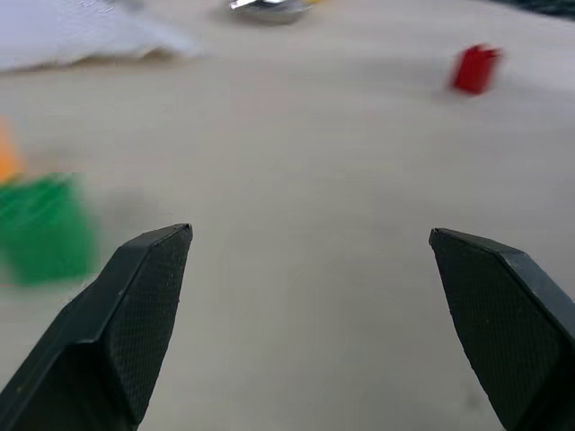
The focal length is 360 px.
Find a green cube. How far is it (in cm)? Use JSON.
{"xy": [40, 229], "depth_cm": 14.3}
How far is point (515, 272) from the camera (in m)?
0.069
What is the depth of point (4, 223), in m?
0.140
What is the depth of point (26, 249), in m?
0.145
